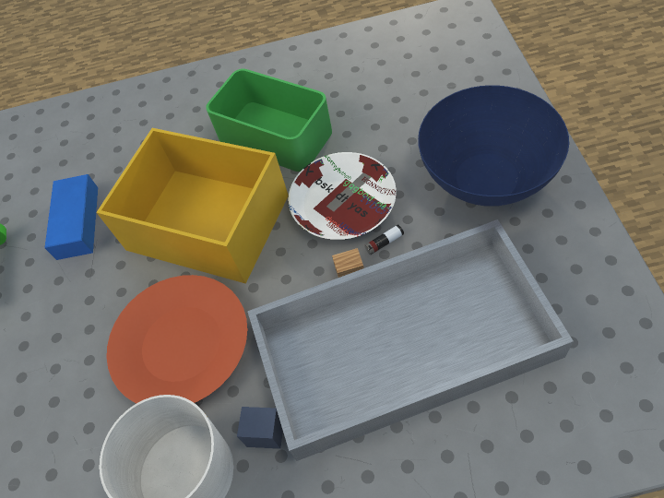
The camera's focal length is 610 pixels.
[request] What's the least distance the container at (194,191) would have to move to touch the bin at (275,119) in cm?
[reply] 4.1
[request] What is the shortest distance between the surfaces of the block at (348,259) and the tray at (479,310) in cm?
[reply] 1.6
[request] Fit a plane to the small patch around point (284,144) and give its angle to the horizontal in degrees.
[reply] 90
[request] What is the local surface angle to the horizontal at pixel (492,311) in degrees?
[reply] 0
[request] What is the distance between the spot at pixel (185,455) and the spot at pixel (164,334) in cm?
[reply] 15.0
